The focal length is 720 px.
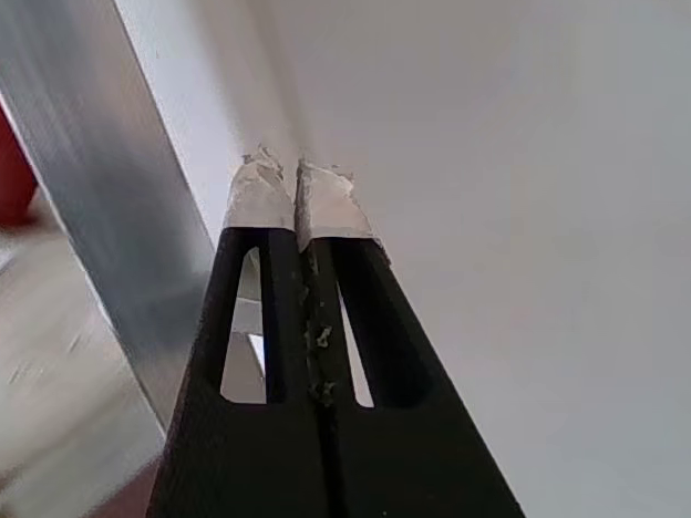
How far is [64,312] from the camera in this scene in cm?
70.5

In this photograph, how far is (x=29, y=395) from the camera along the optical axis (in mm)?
694

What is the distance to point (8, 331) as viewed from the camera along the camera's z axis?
0.671 meters

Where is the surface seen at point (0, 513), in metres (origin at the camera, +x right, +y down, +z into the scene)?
(-0.329, 0.244, 0.662)

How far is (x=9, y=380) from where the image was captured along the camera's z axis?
67.8 cm

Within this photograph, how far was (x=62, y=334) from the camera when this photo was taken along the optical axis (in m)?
0.708

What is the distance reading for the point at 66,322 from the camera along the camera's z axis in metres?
0.708

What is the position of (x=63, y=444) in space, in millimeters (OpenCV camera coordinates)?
(-289, 191, 718)

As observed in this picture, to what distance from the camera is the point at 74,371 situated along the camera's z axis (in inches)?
28.40

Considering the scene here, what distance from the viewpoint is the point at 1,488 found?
2.214 ft

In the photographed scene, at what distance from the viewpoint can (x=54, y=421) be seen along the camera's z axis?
71.4 cm
